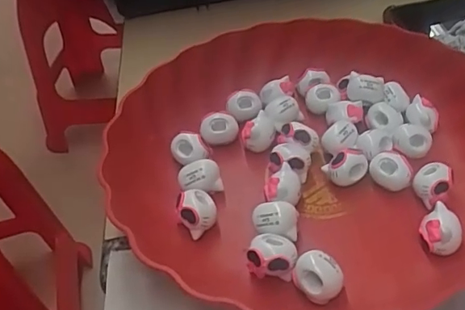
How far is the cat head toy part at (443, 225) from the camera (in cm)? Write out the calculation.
Opposite edges: (424, 216), (458, 248)
Physical size ≈ 2.6 cm
Size in the image = √((458 − 424)² + (248 − 216)²) = 47 px
Focal length ≈ 500 px
Distance = focal length × physical size ÷ size in the image = 500 × 2.6 ÷ 47 = 27.7 cm
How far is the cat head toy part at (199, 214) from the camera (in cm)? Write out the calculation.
Opposite edges: (196, 189), (196, 240)
Physical size ≈ 3.0 cm
Size in the image = 240 − 189 = 51 px
Distance = focal length × physical size ÷ size in the image = 500 × 3.0 ÷ 51 = 29.4 cm
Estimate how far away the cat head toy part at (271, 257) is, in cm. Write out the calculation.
Opposite edges: (246, 256), (297, 256)
Physical size ≈ 2.8 cm
Size in the image = 297 − 246 = 51 px
Distance = focal length × physical size ÷ size in the image = 500 × 2.8 ÷ 51 = 27.5 cm
